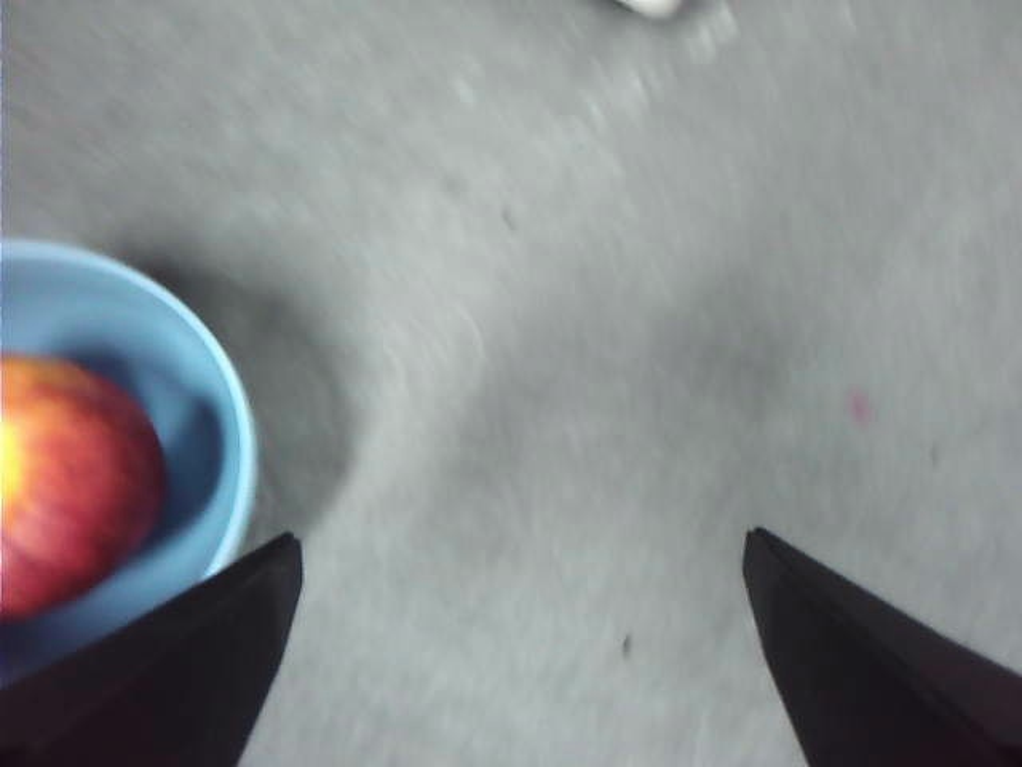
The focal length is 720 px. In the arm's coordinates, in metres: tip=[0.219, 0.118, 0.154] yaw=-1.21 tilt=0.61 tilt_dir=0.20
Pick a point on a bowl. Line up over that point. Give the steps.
Bowl: at (178, 401)
Going straight down, the gripper lands at: (478, 553)
Gap right in the picture ~ -0.100 m
Gap up in the picture ~ 0.047 m
Picture right, in the arm's axes = (cos(yaw), sin(yaw)) = (cos(-1.21), sin(-1.21)) = (0.353, -0.936)
Picture up, in the arm's axes = (-sin(yaw), cos(yaw)) = (0.936, 0.353)
Move = gap right * picture right + gap up * picture up = -0.100 * (0.353, -0.936) + 0.047 * (0.936, 0.353) = (0.009, 0.110) m
Goal = tip + move = (0.219, 0.118) + (0.009, 0.110) = (0.228, 0.228) m
Length of the move = sqrt(0.009**2 + 0.110**2) = 0.110 m
Lined up already (within 0.02 m)? 0.110 >= 0.02, so no
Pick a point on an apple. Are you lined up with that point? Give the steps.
Apple: at (72, 481)
Going straight down, the gripper lands at: (478, 553)
Gap right in the picture ~ -0.104 m
Gap up in the picture ~ 0.016 m
Picture right, in the arm's axes = (cos(yaw), sin(yaw)) = (cos(-1.21), sin(-1.21)) = (0.353, -0.936)
Picture up, in the arm's axes = (-sin(yaw), cos(yaw)) = (0.936, 0.353)
Move = gap right * picture right + gap up * picture up = -0.104 * (0.353, -0.936) + 0.016 * (0.936, 0.353) = (-0.022, 0.103) m
Goal = tip + move = (0.219, 0.118) + (-0.022, 0.103) = (0.197, 0.221) m
Length of the move = sqrt((-0.022)**2 + 0.103**2) = 0.105 m
Lined up (within 0.02 m)? 0.105 >= 0.02, so no
